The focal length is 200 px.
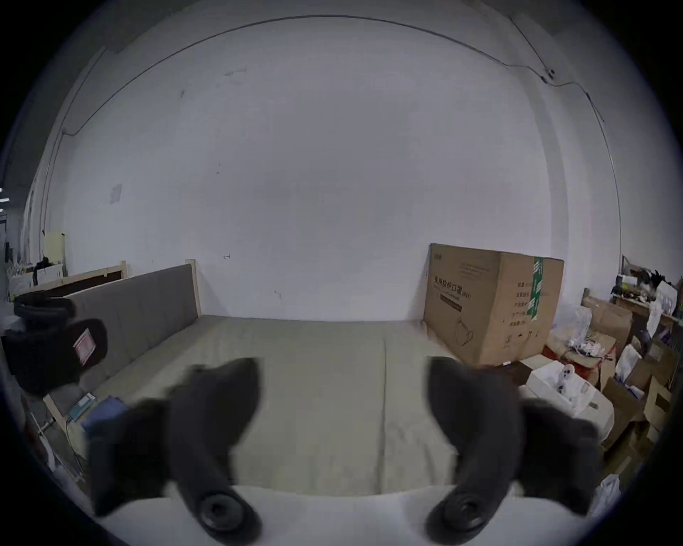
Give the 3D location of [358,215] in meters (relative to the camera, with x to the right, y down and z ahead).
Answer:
(0.099, -0.332, 1.118)

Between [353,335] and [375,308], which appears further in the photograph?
[375,308]

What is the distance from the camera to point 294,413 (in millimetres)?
489

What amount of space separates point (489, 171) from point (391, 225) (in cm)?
89.8

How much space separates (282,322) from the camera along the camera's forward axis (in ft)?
3.787

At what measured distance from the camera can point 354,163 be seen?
1.061 metres

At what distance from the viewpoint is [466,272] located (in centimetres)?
80.0

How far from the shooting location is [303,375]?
67.4 centimetres

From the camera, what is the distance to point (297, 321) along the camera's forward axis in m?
1.182

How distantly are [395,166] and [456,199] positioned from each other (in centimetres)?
44.6

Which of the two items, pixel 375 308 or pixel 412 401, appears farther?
pixel 375 308

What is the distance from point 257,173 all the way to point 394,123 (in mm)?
900

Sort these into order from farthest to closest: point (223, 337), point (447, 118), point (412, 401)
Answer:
point (447, 118), point (223, 337), point (412, 401)

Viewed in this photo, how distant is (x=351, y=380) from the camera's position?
657 mm

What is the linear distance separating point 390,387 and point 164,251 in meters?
1.630

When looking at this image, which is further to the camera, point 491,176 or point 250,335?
point 491,176

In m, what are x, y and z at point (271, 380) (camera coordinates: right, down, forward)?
(-0.248, 0.383, 0.630)

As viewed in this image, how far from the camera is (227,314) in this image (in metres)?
1.193

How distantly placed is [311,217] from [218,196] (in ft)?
2.053

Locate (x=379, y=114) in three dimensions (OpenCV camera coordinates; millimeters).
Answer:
(241, -1001, 999)

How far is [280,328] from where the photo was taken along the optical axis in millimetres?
1068

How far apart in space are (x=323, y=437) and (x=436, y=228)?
1201 millimetres

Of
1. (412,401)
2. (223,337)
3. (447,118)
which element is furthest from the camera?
(447,118)
